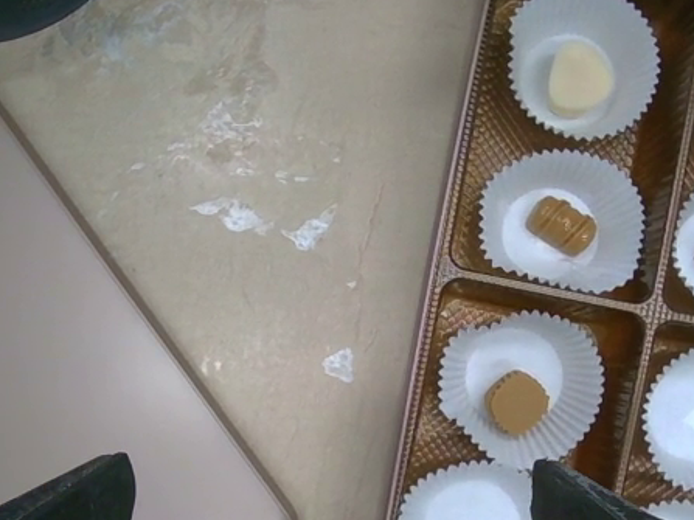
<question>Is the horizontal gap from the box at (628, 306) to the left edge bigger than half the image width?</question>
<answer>Yes.</answer>
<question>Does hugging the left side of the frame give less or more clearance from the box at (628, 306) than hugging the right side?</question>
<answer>More.</answer>
